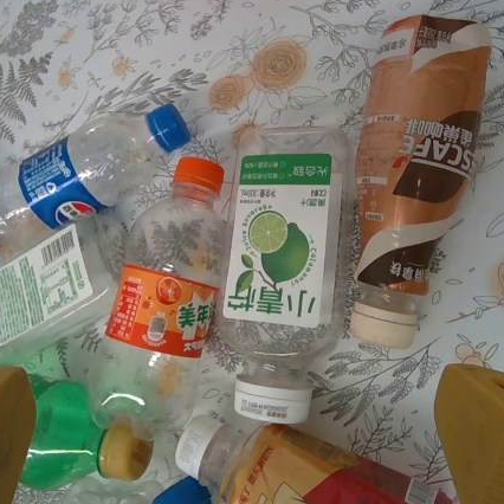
The orange label @ 163,311 is located 6 inches from the end effector's fingertips.
